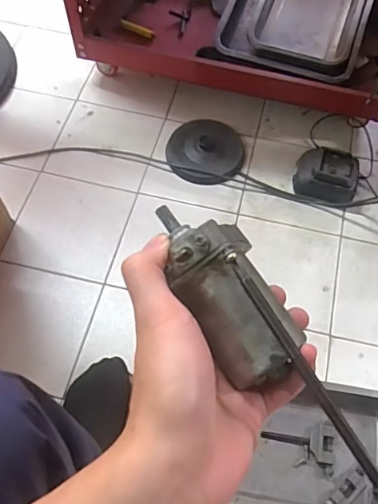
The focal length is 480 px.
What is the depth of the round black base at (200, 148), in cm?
99.1
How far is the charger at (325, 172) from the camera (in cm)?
95.4
